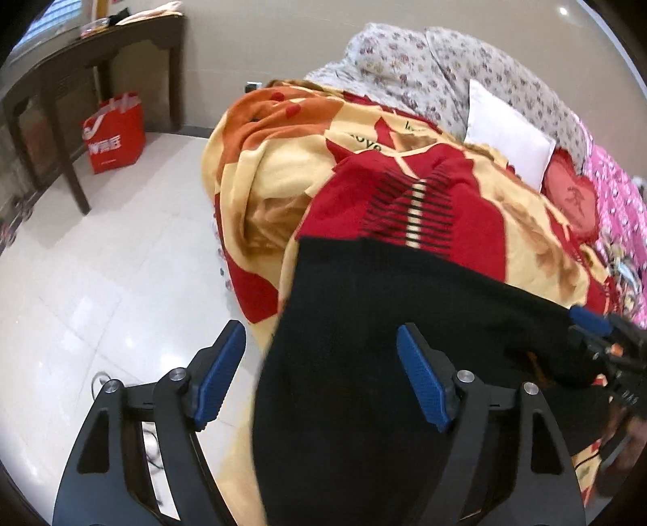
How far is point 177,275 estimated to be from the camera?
73.7 cm

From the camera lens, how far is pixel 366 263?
22.0 centimetres

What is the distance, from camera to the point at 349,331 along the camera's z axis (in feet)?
0.594

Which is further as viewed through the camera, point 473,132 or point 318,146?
point 473,132

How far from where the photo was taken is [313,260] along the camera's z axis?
207mm

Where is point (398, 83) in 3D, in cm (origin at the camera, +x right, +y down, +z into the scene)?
(25.2, -58.3, 61.7)

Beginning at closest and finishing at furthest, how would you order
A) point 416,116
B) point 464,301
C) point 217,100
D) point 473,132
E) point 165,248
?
1. point 464,301
2. point 416,116
3. point 473,132
4. point 165,248
5. point 217,100

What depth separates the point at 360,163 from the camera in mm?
247

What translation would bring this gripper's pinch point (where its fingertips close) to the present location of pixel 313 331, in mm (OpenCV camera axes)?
(-5, 12, 41)

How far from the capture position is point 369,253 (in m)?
0.220

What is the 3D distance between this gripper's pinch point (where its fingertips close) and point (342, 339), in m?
0.052

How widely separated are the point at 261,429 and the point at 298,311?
0.088m

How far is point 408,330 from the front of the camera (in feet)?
0.345

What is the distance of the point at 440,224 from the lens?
25.0 cm

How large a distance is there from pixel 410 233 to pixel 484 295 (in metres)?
0.101

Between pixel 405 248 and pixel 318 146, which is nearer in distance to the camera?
pixel 405 248

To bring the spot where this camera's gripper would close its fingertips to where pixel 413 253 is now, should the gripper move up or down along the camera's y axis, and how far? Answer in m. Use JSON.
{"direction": "up", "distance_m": 0.045}

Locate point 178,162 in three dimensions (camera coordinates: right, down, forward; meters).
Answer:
(-0.717, -0.521, 1.038)

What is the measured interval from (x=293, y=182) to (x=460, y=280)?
9.00 inches

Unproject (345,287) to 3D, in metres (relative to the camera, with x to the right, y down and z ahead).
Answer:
(0.021, 0.019, 0.202)

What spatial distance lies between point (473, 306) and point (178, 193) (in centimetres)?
111.1

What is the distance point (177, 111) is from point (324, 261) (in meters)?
1.618

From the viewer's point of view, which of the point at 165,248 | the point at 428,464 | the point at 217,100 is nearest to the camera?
the point at 428,464

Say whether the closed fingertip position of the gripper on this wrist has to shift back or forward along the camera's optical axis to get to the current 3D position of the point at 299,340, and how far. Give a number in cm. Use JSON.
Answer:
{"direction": "forward", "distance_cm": 3.4}

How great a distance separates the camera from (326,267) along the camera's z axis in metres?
0.207

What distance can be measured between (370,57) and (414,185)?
675 millimetres

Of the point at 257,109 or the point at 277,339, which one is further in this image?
the point at 257,109
